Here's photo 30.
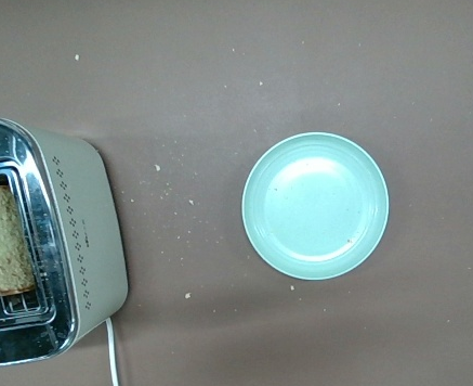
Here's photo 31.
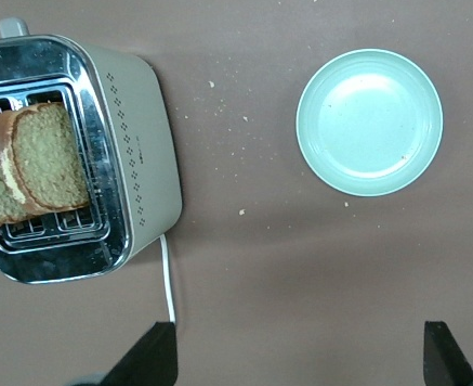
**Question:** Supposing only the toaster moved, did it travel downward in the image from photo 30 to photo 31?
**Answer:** no

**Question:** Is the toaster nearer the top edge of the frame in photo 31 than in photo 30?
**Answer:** yes

